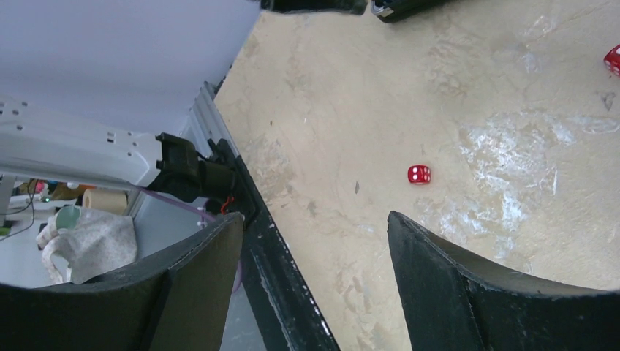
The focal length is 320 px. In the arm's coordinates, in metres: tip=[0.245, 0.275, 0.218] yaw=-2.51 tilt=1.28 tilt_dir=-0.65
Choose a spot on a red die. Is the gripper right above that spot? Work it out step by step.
Red die: pixel (418, 175)
Where the gripper would land: (467, 264)
Gap right in the picture ≈ -0.026 m
Gap up in the picture ≈ 0.087 m
Picture right, in the arm's axes = (cos(yaw), sin(yaw)) = (cos(-2.51), sin(-2.51)) = (-0.807, -0.590)
Picture up, in the arm's axes = (-sin(yaw), cos(yaw)) = (0.590, -0.807)
Move = gap right × picture right + gap up × picture up = -0.026 × (-0.807, -0.590) + 0.087 × (0.590, -0.807) = (0.072, -0.055) m
Goal = tip + move = (0.245, 0.275) + (0.072, -0.055) = (0.317, 0.220) m
Distance to move = √(0.072² + (-0.055)²) = 0.091 m
Lined up (within 0.02 m)? 0.091 ≥ 0.02, so no
